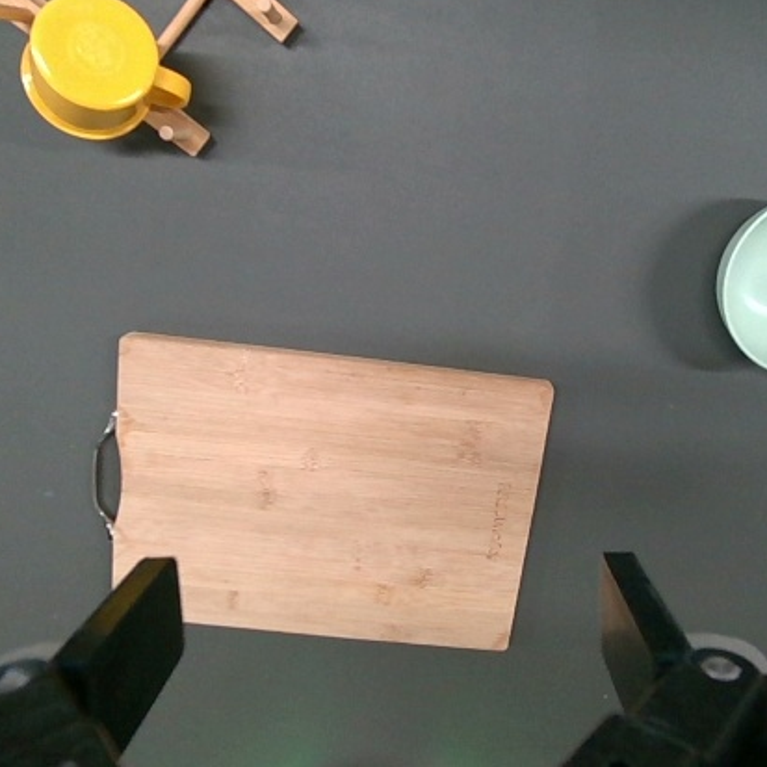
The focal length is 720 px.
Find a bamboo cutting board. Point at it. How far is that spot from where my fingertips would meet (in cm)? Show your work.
Where the fingertips would meet: at (393, 601), depth ≈ 16.4 cm
Bamboo cutting board: at (331, 496), depth ≈ 57.1 cm
Ahead = object depth − fingertip depth = 57.1 − 16.4 = 40.7 cm
Right of the fingertips ≈ -7.5 cm
Down from the fingertips ≈ 7.1 cm
Distance = √(ahead² + right² + down²) = √(40.7² + (-7.5)² + 7.1²) = 42.0 cm
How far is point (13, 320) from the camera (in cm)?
54.2
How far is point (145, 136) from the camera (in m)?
0.518
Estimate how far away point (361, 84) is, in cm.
51.6
